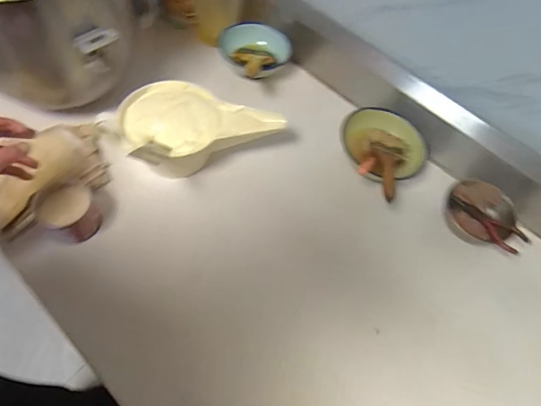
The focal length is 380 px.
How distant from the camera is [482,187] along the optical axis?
73.2 cm

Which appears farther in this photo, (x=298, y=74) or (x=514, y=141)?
(x=298, y=74)

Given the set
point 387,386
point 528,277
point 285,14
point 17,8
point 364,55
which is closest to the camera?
point 17,8

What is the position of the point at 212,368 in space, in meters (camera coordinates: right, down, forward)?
(-0.091, 0.258, 0.594)

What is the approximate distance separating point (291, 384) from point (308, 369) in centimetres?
3.5

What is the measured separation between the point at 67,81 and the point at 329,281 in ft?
2.030

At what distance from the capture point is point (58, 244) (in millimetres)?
635

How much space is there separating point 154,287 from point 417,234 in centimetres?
49.5

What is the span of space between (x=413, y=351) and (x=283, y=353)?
212mm

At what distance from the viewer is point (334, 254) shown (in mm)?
703

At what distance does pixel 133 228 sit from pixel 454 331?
1.904 feet

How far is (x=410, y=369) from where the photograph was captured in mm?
611

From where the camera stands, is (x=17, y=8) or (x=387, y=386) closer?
(x=17, y=8)

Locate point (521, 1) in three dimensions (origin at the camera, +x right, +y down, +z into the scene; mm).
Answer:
(390, -313, 584)

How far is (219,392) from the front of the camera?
573 mm

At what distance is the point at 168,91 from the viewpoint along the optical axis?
69.3cm

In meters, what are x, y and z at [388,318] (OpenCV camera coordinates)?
(0.200, 0.194, 0.647)

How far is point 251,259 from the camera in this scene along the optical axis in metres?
0.688

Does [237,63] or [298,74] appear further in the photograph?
[298,74]

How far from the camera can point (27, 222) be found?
623 millimetres

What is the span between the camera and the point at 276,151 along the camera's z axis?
2.579ft

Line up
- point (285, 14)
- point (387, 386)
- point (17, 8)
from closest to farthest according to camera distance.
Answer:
point (17, 8) → point (387, 386) → point (285, 14)

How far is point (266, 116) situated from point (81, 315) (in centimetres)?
46.6
